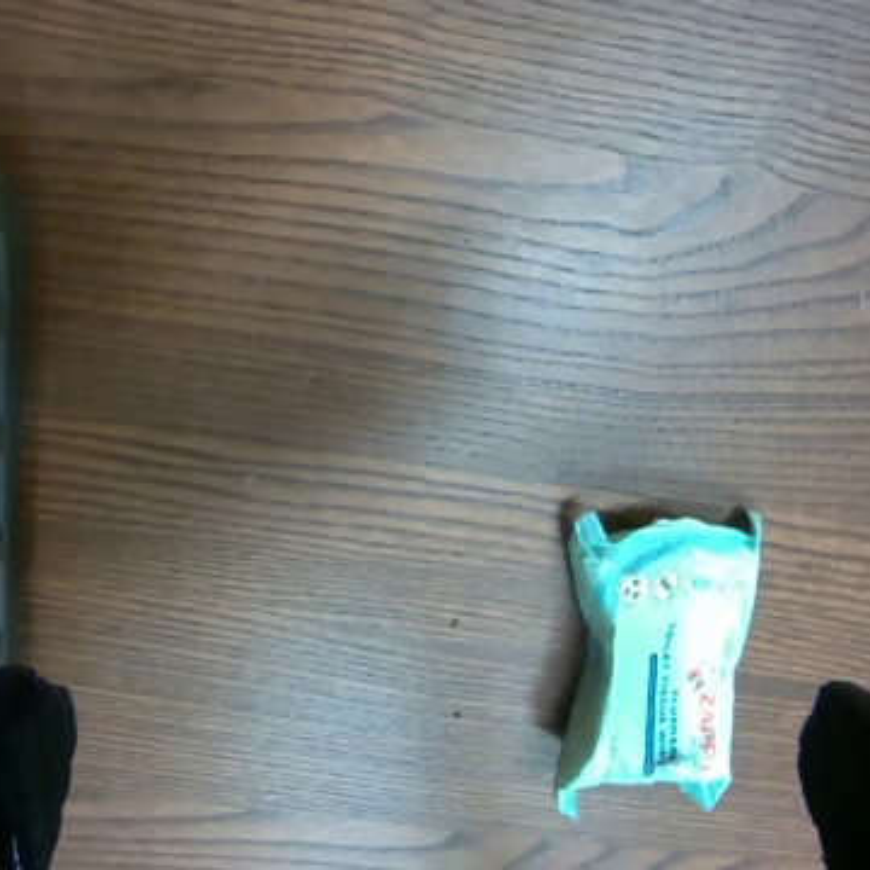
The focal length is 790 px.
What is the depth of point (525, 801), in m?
0.339
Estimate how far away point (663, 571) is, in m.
0.285
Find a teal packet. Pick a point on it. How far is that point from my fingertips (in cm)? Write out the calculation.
Where the fingertips would meet: at (421, 714), depth: about 9.5 cm
Teal packet: at (663, 576), depth: about 28.5 cm
Ahead = object depth - fingertip depth = 28.5 - 9.5 = 19.0 cm
Right of the fingertips: about 8.6 cm
Down from the fingertips: about 1.7 cm
Straight-line distance = sqrt(ahead^2 + right^2 + down^2) = sqrt(19.0^2 + 8.6^2 + 1.7^2) = 20.9 cm
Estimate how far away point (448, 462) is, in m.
0.297
